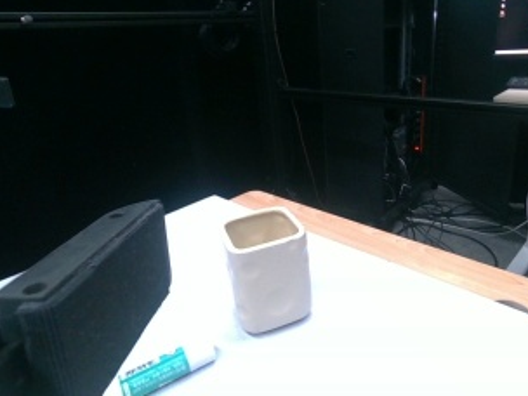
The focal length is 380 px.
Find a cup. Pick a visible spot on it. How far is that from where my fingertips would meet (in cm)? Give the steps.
Where the fingertips would meet: pixel (339, 209), depth ≈ 11.2 cm
Cup: pixel (259, 270), depth ≈ 36.6 cm
Forward = object depth − fingertip depth = 36.6 − 11.2 = 25.4 cm
Right of the fingertips ≈ -5.7 cm
Down from the fingertips ≈ 7.4 cm
Total distance = √(forward² + right² + down²) = √(25.4² + (-5.7)² + 7.4²) = 27.1 cm
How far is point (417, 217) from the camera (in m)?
2.102
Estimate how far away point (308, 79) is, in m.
1.556
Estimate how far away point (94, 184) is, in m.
1.261
